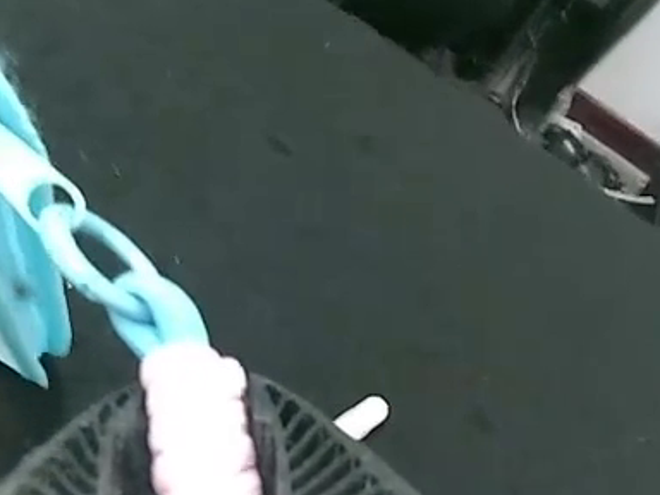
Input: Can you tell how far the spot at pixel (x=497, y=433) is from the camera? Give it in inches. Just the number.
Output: 14.0
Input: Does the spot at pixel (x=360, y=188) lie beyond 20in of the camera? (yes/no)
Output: No.
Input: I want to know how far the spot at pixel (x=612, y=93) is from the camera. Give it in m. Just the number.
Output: 1.650
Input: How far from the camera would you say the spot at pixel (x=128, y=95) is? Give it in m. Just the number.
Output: 0.370
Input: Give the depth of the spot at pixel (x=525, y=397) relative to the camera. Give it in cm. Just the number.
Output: 37.2
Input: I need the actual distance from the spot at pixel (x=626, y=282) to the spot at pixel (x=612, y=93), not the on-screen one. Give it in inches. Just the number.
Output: 51.9
